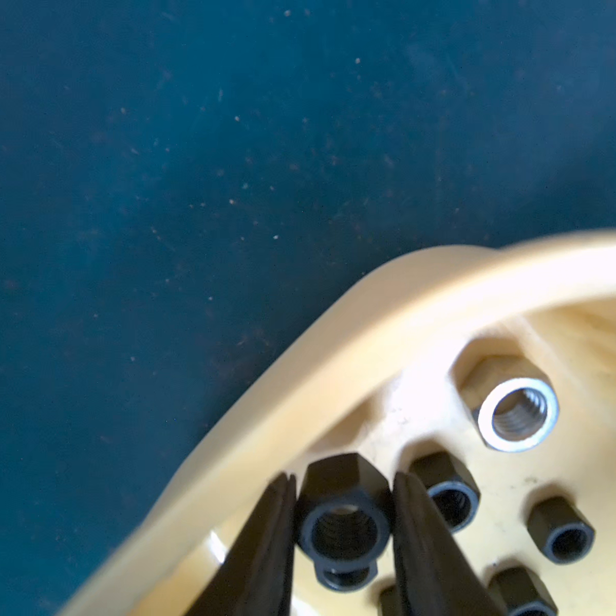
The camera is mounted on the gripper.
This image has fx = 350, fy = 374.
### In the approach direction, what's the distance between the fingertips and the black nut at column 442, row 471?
I'd say 9 millimeters.

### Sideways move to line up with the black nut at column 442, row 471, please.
Approximately 29 millimeters to the right.

